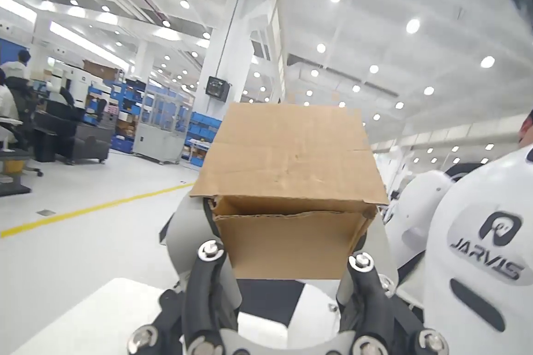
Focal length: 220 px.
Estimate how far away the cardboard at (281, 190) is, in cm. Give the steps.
Actual size ≈ 8.8 cm
Opposite edges: (192, 190), (385, 192)
Size in the image = √((385 − 192)² + (192 − 190)²) = 193 px
Distance from the camera = focal length × actual size / size in the image = 220 × 8.8 / 193 = 10.0 cm
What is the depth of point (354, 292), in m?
0.086
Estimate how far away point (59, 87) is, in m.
3.020
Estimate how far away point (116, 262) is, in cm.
172.5
